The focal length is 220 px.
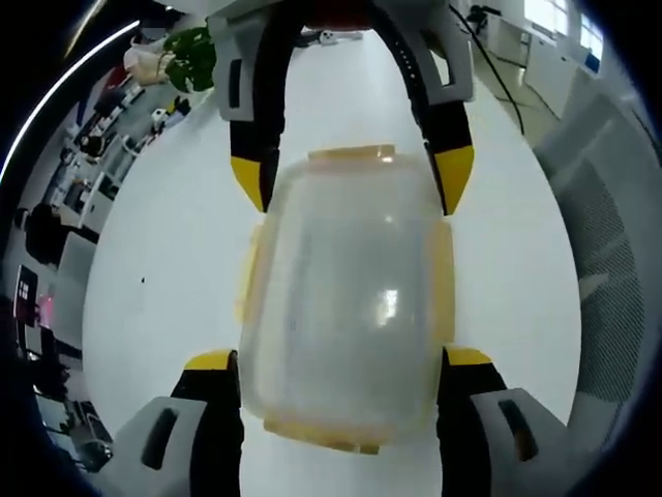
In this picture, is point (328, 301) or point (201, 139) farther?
point (201, 139)

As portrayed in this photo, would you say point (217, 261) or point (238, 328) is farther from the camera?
point (217, 261)

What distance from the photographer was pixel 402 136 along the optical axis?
0.759ft

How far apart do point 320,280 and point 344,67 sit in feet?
1.481

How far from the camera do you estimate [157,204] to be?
0.334 metres

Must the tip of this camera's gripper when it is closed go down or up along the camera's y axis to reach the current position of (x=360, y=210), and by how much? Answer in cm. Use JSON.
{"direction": "up", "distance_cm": 8.2}

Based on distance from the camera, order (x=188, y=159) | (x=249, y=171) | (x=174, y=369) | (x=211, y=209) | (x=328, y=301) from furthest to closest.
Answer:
1. (x=188, y=159)
2. (x=211, y=209)
3. (x=174, y=369)
4. (x=328, y=301)
5. (x=249, y=171)

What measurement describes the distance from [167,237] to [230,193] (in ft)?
0.473

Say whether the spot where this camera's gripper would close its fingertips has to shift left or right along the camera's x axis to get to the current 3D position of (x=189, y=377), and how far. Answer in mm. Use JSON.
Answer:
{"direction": "left", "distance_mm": 58}

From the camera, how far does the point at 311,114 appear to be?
291 millimetres

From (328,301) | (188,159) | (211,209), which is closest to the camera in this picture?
(328,301)

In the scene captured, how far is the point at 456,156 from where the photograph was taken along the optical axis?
0.085m

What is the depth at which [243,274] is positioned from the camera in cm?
21.3

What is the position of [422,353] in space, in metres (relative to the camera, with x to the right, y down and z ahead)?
(0.056, 0.067, 0.124)

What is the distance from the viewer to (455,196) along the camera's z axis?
0.344 ft

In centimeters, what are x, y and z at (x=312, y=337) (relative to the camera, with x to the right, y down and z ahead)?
(-1.6, 5.9, 14.2)

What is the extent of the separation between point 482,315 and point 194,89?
78.0 centimetres

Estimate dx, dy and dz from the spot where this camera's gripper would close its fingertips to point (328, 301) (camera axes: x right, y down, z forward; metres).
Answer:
(-0.003, -0.015, 0.025)

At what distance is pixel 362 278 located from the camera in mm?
152

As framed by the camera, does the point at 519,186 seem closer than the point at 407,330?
No

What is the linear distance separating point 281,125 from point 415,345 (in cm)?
15.6

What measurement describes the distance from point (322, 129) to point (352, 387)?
294 mm

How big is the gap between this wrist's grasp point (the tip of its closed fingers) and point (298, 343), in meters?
0.033

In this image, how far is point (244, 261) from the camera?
0.219 meters

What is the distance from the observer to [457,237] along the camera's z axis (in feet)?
0.570

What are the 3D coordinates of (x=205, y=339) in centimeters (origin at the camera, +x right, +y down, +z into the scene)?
(-14.6, 9.8, 19.8)

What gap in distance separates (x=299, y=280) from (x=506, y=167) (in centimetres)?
25.4
